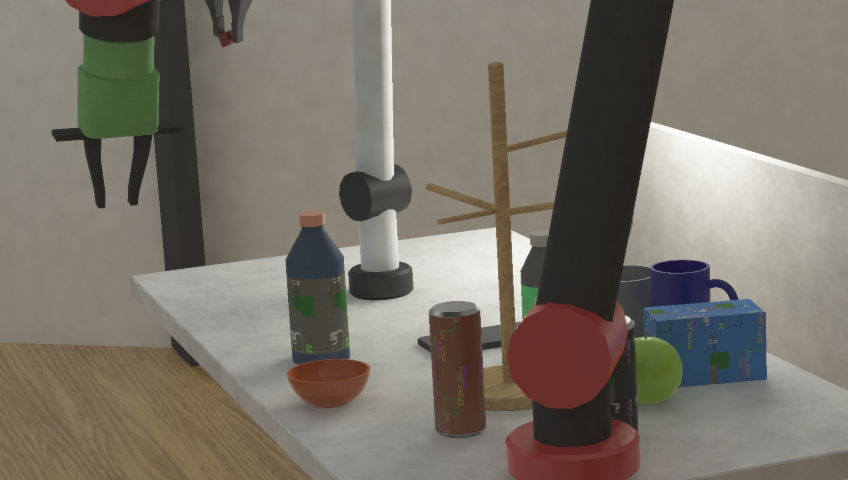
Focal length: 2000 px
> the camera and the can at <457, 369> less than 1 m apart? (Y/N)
N
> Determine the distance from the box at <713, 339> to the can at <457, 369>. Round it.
Approx. 0.3 m
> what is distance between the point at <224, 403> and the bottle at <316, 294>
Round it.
Approx. 2.7 m
